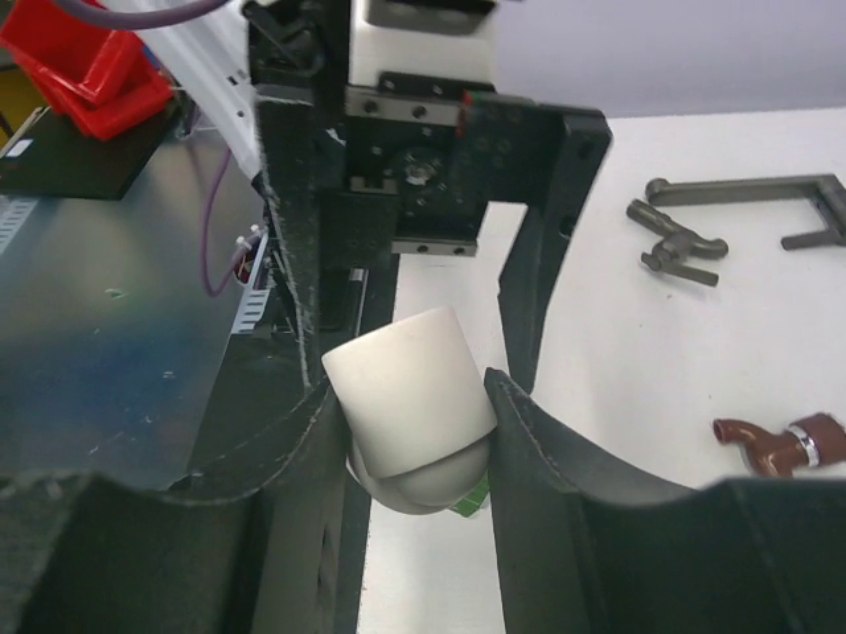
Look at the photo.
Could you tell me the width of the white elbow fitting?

3.3 centimetres.

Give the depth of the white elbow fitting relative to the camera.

11.2 centimetres.

